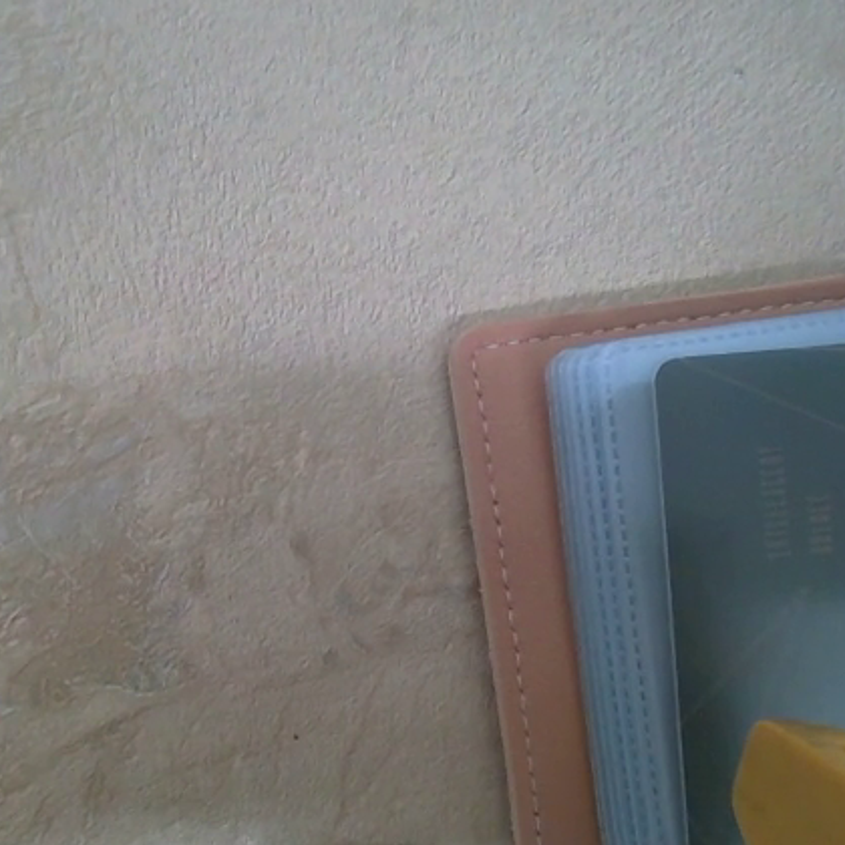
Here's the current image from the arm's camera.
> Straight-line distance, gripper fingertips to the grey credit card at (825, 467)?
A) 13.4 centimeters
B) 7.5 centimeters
B
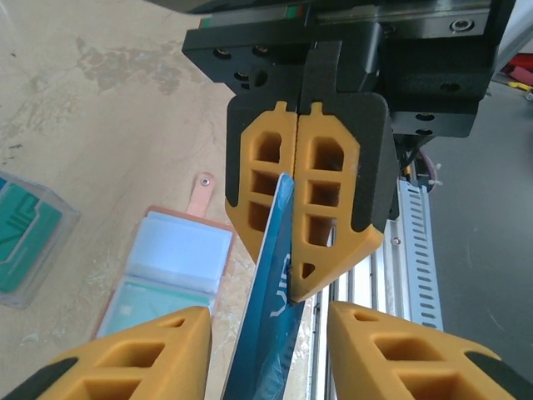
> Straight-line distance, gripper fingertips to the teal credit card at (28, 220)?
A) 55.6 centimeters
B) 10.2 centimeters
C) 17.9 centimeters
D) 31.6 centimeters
D
